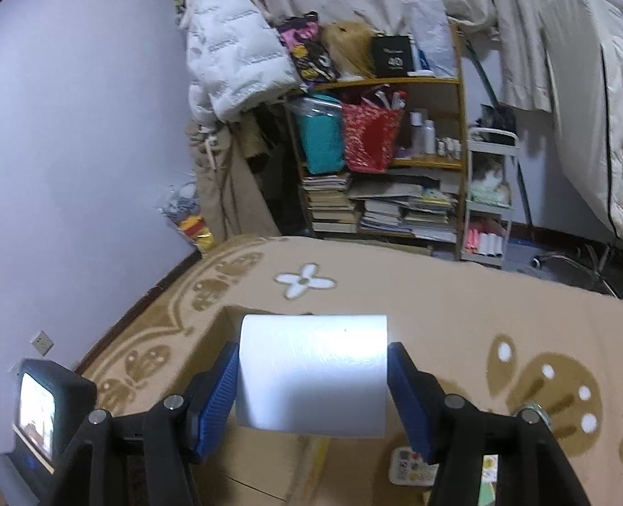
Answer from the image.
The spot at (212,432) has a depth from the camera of 6.7 centimeters.
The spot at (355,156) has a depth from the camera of 95.7 centimeters.
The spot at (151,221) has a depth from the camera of 116.7 centimeters.
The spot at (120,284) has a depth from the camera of 105.8 centimeters.
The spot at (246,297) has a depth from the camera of 48.4 centimeters.
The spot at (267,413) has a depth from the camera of 9.3 centimeters.
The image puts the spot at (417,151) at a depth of 100.4 centimeters.
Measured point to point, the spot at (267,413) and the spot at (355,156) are 97.3 centimeters apart.
